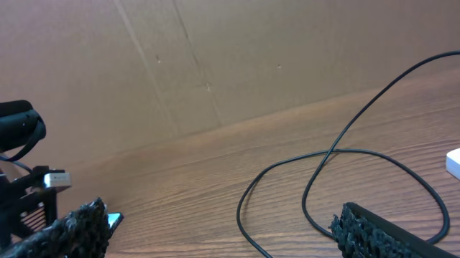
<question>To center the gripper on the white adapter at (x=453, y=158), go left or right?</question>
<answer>right</answer>
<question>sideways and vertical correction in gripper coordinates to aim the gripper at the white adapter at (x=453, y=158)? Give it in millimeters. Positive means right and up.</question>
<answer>270, -78</answer>
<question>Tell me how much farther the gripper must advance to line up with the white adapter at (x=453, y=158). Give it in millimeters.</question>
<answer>168</answer>
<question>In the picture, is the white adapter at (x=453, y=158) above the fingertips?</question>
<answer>yes</answer>
